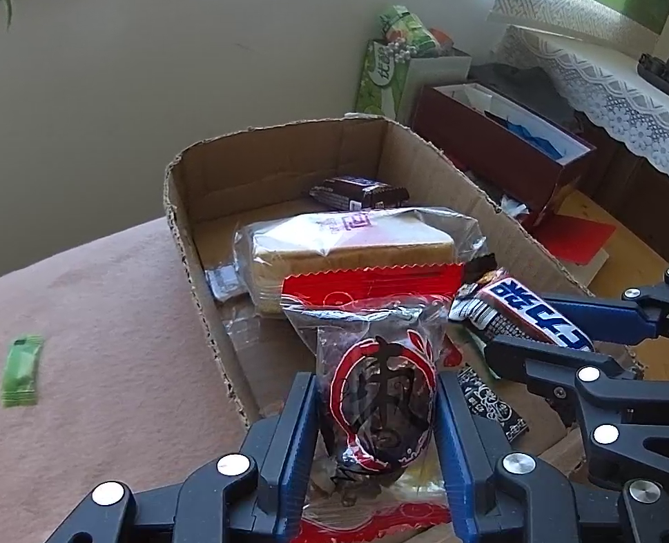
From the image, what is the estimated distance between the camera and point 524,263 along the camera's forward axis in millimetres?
227

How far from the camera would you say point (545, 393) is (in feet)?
0.44

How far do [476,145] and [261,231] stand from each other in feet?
2.04

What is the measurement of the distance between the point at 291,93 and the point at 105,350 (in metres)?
0.64

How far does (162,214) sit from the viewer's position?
72.8 centimetres

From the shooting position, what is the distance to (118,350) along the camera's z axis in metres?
0.22

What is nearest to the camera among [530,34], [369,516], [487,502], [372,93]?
[487,502]

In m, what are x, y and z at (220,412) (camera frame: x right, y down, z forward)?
(-0.059, 0.071, 0.202)

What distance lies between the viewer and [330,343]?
0.11 metres

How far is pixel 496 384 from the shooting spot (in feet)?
0.71

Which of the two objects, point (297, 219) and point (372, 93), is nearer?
point (297, 219)

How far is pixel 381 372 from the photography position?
3.94 inches

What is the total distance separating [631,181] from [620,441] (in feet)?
4.33

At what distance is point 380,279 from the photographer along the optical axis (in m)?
0.12

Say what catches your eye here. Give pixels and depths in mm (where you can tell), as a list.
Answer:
- green candy wrapper [21,372]: 191 mm
- pinkish-brown tablecloth [3,507]

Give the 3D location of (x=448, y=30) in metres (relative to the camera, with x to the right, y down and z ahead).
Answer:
(0.244, -0.544, 0.821)

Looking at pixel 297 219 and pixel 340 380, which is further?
pixel 297 219

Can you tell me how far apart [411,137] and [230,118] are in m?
0.50
